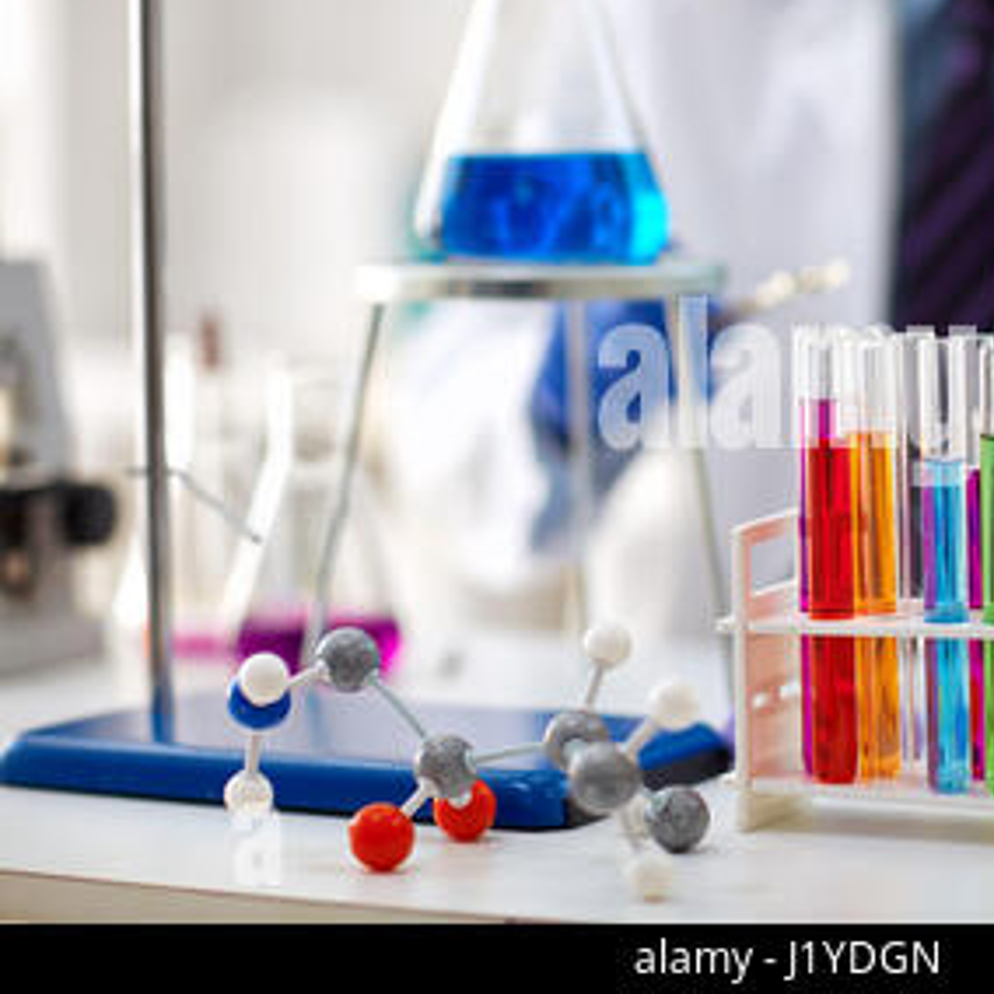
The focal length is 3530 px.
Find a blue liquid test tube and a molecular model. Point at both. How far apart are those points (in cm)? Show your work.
Blue liquid test tube: pixel (946, 558), depth ≈ 116.5 cm
Molecular model: pixel (460, 761), depth ≈ 115.7 cm
Difference in the image plane ≈ 17.3 cm
Depth difference = 116.5 - 115.7 = 0.8 cm
Total distance = sqrt(difference in the image plane^2 + depth difference^2) = sqrt(17.3^2 + 0.8^2) = 17.3 cm
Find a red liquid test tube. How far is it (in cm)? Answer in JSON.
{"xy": [827, 554], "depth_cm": 117.1}
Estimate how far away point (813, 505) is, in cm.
117.6
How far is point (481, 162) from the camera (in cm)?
129.5
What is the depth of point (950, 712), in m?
1.164
